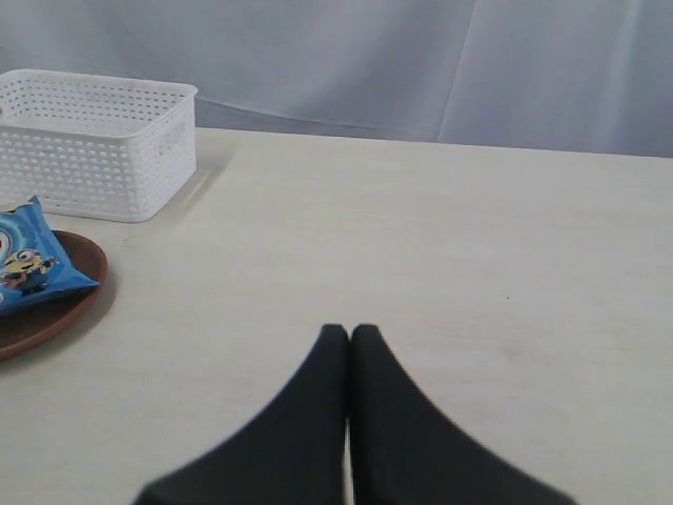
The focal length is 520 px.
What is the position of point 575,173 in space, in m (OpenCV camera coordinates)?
(0.288, -0.071, 0.625)

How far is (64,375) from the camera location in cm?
34.2

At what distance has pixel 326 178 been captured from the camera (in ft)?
1.935

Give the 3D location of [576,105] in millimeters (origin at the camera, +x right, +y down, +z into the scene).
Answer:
(380, -199, 822)

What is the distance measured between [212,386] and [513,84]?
2.221 feet

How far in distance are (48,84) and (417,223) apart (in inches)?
16.91

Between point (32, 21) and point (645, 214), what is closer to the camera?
point (645, 214)

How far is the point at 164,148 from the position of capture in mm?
494

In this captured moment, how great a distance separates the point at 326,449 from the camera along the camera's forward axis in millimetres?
67

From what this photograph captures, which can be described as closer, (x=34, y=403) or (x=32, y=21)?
(x=34, y=403)

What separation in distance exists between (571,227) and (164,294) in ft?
1.277

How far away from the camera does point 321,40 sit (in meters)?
0.815

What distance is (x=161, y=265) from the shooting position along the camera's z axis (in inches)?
17.49

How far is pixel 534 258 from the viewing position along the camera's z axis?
47.4 cm

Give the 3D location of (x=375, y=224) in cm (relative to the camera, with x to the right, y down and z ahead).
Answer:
(4.0, -0.8, 51.1)

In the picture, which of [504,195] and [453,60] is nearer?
[504,195]

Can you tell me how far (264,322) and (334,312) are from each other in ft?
0.179

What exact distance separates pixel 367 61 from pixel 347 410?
2.571ft

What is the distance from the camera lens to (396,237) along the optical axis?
1.618 feet

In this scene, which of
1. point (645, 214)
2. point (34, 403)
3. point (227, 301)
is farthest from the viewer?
point (645, 214)

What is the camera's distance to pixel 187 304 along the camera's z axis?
1.325ft

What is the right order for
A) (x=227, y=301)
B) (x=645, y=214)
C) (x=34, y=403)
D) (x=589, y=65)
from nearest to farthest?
(x=34, y=403)
(x=227, y=301)
(x=645, y=214)
(x=589, y=65)

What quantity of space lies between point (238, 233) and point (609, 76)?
2.094 feet
